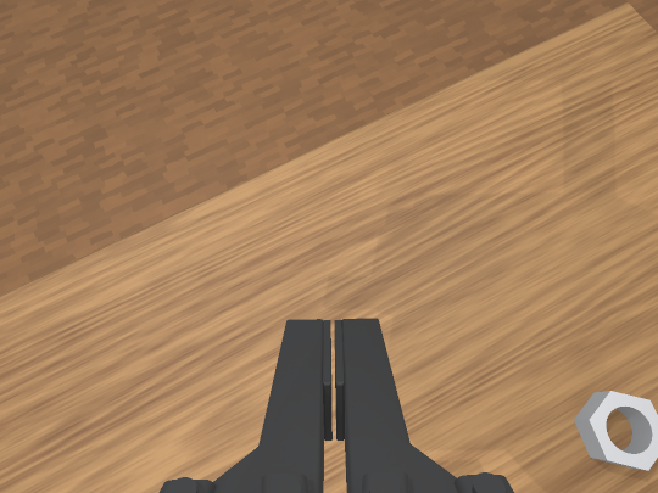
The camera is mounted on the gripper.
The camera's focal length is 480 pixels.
Estimate the camera's range to the nut at (640,424). I need it in centimeters. Tell me briefly.

The scene depth at the nut at (640,424) is 18.9 centimeters.

Taking depth into account, what's the distance between the nut at (640,424) and the spot at (100,371)? I need it in centimeters. Use a full sentence.

In the real scene, the nut at (640,424) and the spot at (100,371) are separated by 22.3 centimeters, point to point.

Estimate, in the real 3D scene, the distance from the spot at (455,71) to the spot at (63,32). I need it in centimeters. Use a full sentence.

The vector from the spot at (455,71) to the spot at (63,32) has a length of 91.8 centimeters.

closer to camera: the spot at (100,371) or the spot at (63,32)? Use a full sentence.

Of the spot at (100,371) and the spot at (63,32), the shallower in depth is the spot at (100,371).

